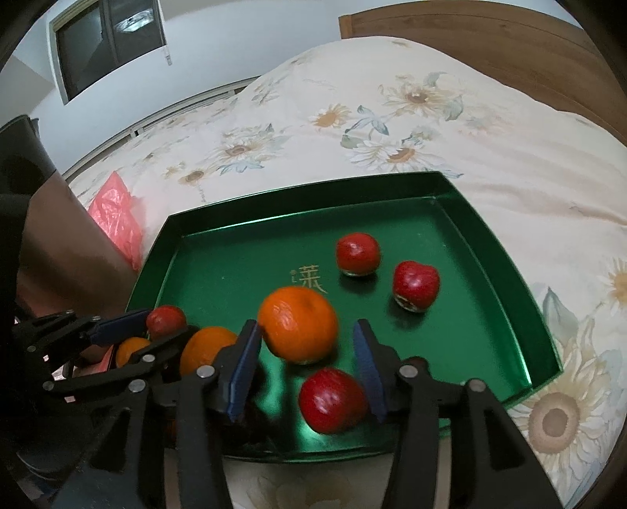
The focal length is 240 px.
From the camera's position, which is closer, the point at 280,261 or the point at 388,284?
the point at 388,284

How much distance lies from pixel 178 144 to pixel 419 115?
2.051ft

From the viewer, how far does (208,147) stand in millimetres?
461

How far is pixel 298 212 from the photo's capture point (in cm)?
24.2

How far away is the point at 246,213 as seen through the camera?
0.788 feet

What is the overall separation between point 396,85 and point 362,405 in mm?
557

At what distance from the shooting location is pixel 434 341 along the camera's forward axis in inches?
5.33

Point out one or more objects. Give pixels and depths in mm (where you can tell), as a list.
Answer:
- wooden headboard (490, 43)
- orange (299, 324): 117 mm
- red fruit (333, 399): 97 mm

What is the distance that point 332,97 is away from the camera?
44.0 centimetres

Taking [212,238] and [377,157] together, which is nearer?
[212,238]

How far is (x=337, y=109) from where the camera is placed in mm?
417

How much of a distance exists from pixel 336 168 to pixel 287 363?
0.823 ft

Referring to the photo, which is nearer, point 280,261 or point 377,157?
point 280,261

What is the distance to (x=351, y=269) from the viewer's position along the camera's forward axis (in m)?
0.17

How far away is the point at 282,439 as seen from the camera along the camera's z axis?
0.11 m

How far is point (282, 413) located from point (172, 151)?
0.66 meters

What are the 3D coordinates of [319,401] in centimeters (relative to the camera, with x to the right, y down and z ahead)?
(0.6, 6.4, 9.8)

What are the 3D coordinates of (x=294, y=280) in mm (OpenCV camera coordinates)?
(-10, 14, 187)
